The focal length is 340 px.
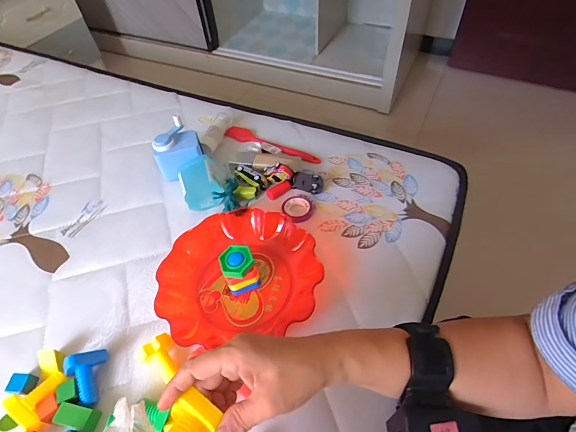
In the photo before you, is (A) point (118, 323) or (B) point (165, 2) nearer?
(A) point (118, 323)

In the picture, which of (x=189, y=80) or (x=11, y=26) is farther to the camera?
(x=189, y=80)

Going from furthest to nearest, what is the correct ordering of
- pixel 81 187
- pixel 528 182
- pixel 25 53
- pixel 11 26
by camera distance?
1. pixel 528 182
2. pixel 11 26
3. pixel 25 53
4. pixel 81 187

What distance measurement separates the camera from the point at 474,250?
175.7 centimetres

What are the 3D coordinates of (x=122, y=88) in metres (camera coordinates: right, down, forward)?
(-0.383, -0.295, 0.790)

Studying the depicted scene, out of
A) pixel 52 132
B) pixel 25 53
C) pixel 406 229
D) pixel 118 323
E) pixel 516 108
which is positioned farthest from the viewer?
pixel 516 108

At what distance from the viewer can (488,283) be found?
5.872ft

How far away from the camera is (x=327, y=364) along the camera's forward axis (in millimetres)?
266

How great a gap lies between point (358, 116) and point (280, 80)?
1.213 feet

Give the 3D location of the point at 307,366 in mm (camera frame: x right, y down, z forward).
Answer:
(15, 113, 258)

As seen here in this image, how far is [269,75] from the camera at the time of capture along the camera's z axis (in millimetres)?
1477

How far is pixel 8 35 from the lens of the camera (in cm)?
118.8

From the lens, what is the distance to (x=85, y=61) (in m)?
1.45

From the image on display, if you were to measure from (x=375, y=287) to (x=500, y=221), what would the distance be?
59.70 inches

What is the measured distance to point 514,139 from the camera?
141.2cm

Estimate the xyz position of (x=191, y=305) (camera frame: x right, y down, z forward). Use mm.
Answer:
(-128, 119, 456)

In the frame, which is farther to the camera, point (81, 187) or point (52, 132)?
point (52, 132)

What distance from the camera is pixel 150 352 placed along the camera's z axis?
390 mm

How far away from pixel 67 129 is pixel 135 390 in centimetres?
55.4

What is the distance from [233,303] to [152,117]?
1.507 ft

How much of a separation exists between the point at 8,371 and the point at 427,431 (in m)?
0.47

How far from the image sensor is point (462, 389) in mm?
286

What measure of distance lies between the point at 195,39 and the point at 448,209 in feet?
4.44
